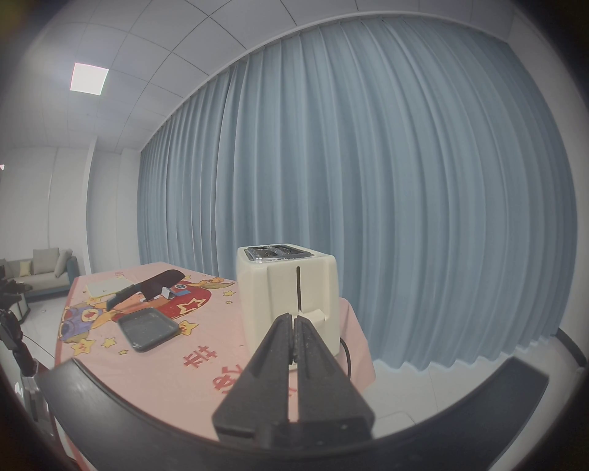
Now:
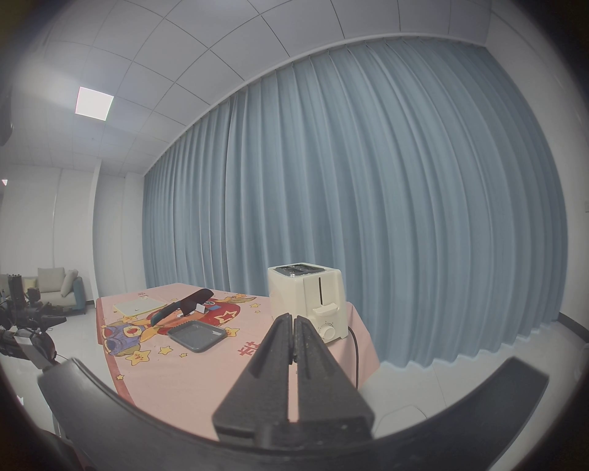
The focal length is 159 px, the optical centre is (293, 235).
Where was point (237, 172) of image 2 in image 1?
[231, 145]
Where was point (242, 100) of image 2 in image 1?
[242, 69]
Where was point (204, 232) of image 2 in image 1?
[195, 210]
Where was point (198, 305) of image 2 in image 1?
[163, 289]
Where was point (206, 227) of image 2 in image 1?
[196, 204]
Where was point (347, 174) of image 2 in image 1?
[352, 149]
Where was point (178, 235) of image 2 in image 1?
[169, 213]
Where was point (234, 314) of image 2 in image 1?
[200, 303]
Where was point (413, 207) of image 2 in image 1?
[426, 193]
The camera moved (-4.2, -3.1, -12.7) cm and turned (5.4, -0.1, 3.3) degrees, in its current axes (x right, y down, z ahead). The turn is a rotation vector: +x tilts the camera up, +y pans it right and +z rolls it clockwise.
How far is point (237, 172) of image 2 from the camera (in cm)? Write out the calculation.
In image 1: (231, 145)
Lens distortion: too large to triangulate
Estimated depth ≈ 143.9 cm
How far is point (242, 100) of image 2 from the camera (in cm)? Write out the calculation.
In image 1: (242, 69)
Lens distortion: too large to triangulate
Estimated depth ≈ 146.6 cm
